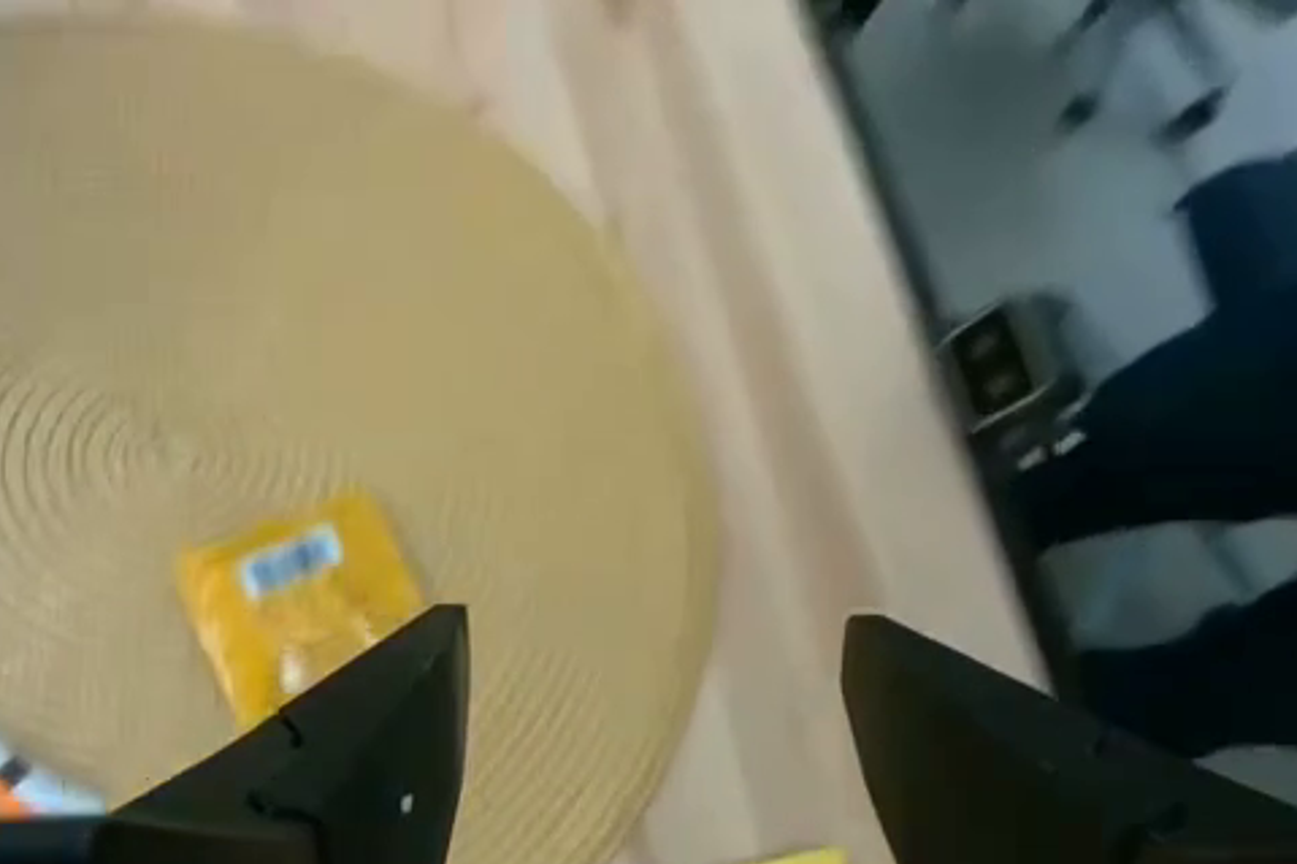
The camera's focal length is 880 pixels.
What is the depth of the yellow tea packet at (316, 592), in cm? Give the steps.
True size: about 6.4 cm
Edge pixels: (205, 644), (399, 555)
Size in the image = sqrt((399 - 205)^2 + (644 - 555)^2) = 213 px
Distance from the camera = focal length * true size / size in the image = 880 * 6.4 / 213 = 26.4 cm
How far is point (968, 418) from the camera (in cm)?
37.1
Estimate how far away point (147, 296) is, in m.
0.295
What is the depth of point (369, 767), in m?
0.069
